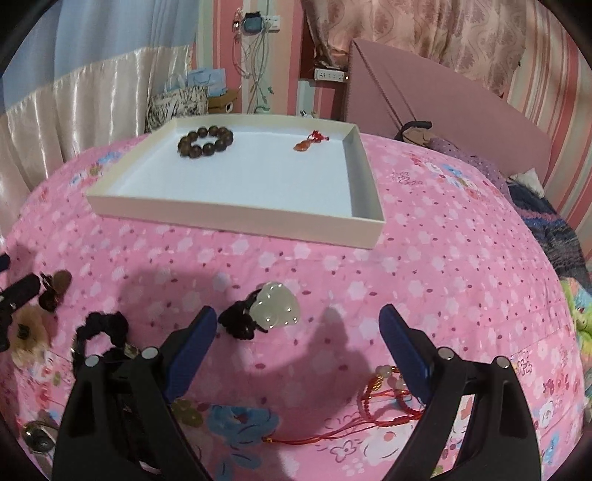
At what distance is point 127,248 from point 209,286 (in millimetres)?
103

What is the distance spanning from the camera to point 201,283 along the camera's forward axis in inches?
6.42

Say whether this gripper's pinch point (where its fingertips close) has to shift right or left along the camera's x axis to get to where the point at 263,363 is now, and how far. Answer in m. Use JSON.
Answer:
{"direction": "left", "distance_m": 0.022}

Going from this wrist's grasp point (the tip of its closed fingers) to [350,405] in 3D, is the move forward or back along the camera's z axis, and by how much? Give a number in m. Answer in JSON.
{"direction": "back", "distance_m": 0.019}

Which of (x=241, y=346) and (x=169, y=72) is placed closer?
(x=241, y=346)

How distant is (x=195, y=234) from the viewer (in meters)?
0.197

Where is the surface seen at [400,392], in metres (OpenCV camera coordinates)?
(0.068, 0.098, 0.114)

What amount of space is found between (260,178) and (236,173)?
0.109 feet

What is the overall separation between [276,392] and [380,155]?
33.0 cm

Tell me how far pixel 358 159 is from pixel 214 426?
0.307 metres

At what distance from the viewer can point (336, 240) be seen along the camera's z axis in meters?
0.194

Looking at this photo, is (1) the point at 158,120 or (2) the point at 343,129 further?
(1) the point at 158,120

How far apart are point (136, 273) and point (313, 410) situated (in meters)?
0.174

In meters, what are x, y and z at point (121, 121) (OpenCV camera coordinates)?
(-0.549, -0.378, 0.480)

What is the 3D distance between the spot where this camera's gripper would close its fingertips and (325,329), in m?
0.034

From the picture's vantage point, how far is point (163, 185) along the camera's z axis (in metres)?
0.246

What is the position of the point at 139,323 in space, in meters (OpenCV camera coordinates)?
(-0.117, 0.060, 0.133)

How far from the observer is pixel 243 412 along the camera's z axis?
4.11 inches

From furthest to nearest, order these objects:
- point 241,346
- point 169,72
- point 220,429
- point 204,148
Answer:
point 169,72
point 204,148
point 241,346
point 220,429

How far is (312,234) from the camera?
0.191 meters

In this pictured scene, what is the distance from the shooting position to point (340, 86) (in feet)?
3.117

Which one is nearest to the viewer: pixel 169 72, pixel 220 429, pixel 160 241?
pixel 220 429

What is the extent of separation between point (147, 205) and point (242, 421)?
19.8cm

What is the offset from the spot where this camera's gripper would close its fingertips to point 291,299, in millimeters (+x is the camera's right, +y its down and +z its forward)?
(-5, 2, 23)

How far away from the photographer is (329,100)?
1.022 meters

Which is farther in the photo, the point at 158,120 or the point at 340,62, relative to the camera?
the point at 340,62

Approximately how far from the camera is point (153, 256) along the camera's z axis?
0.175 meters
